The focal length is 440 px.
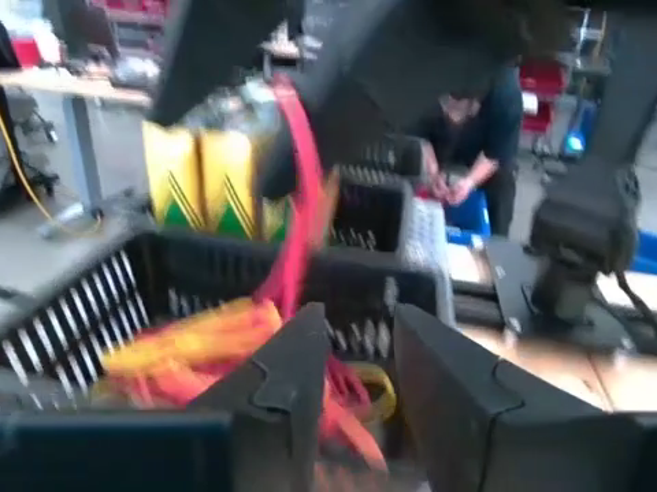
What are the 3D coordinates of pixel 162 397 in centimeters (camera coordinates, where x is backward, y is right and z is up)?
(-16.2, -6.2, -5.6)

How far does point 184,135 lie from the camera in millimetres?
218

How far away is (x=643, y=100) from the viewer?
1.205ft

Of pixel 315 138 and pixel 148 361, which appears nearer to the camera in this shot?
pixel 315 138

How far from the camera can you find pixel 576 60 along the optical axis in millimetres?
3263

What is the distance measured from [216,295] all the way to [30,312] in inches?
3.29

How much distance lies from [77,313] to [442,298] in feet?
0.51

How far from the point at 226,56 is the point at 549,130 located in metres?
3.90

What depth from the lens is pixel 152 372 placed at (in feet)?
0.55

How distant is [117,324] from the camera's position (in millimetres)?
207

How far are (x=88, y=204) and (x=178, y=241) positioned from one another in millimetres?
2486

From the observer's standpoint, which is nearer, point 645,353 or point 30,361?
point 30,361

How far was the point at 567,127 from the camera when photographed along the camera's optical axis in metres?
3.44

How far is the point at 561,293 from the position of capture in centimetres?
45.0

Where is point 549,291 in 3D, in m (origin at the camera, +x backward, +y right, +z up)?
(-0.459, 0.228, -0.047)

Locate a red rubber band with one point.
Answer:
(307, 179)

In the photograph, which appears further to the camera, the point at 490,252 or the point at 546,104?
the point at 546,104

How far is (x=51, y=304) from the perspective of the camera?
0.17m
